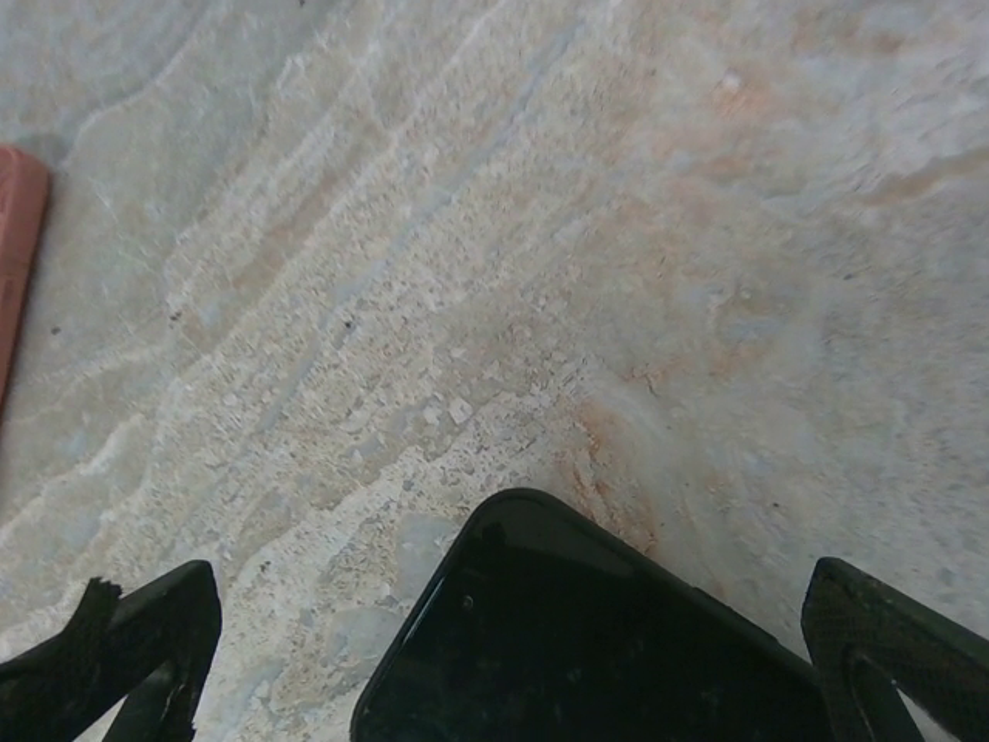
How far across, left or right, is the phone from the jaws? -> 0.7 cm right
How far in front of the end effector tip, along its axis, is the phone? -> 1.9 cm
In the wrist image, what vertical offset does the phone have from the end effector's pointing axis? -> 3.1 cm down
